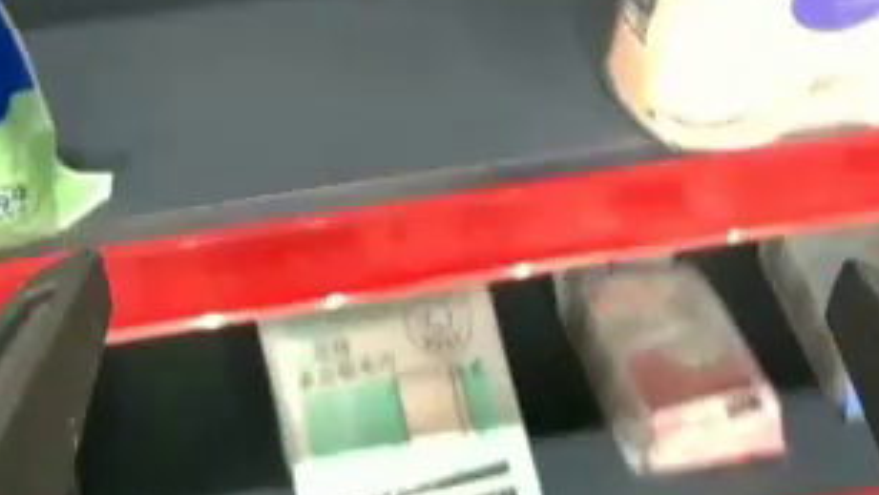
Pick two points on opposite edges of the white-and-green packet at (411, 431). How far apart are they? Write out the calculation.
Physical size ≈ 17.1 cm
Opposite edges: (287, 460), (516, 407)
Size in the image = √((516 − 287)² + (460 − 407)²) = 235 px
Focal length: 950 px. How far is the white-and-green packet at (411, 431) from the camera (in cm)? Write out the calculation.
Distance = focal length × physical size / size in the image = 950 × 17.1 / 235 = 69.1 cm
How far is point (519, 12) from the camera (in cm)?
44.0
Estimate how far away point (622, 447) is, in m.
0.75
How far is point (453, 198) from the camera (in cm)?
37.4
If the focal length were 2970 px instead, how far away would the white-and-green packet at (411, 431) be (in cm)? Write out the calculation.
Distance = focal length × physical size / size in the image = 2970 × 17.1 / 235 = 216.1 cm
